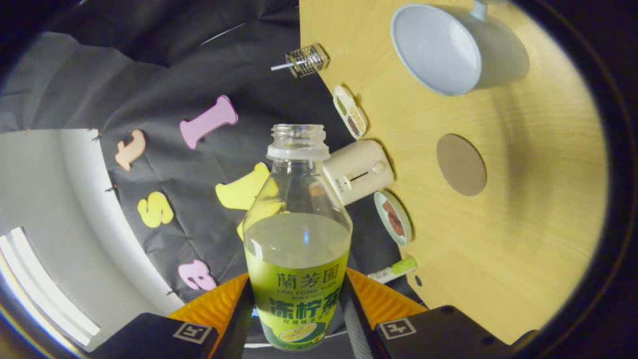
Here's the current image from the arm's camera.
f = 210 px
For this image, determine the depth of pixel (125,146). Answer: I'd say 0.766 m.
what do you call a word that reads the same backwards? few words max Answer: a palindrome
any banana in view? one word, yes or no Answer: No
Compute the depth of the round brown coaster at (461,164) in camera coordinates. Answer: 0.290 m from the camera.
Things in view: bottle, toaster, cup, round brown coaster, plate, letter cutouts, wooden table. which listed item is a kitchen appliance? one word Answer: toaster
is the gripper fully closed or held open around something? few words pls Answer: held open around something
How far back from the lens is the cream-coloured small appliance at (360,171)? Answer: I'd estimate 0.506 m.
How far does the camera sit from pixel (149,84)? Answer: Pixel (149,84) sits about 0.715 m away.
